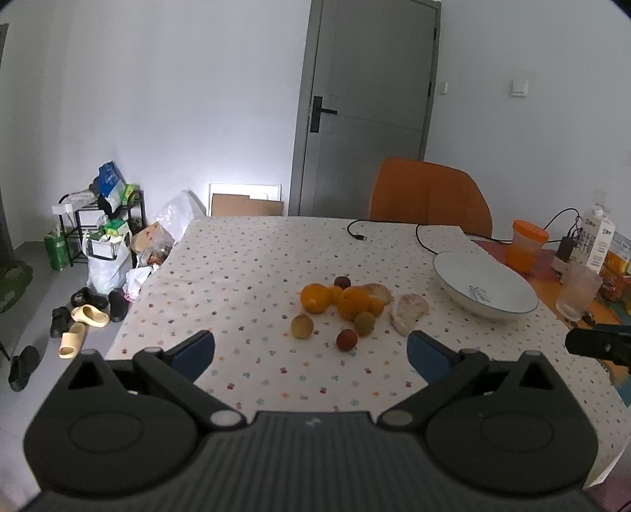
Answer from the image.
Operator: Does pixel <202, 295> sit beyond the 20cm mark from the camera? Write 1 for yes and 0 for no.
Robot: 1
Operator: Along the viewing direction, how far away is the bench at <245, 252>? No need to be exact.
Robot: About 51cm.
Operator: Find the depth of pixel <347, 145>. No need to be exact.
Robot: About 177cm.
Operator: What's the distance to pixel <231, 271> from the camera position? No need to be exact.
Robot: About 45cm.
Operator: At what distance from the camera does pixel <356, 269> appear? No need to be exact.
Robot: About 50cm.
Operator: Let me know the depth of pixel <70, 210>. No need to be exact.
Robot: About 140cm.
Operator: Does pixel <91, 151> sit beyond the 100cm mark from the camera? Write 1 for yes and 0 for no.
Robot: 1
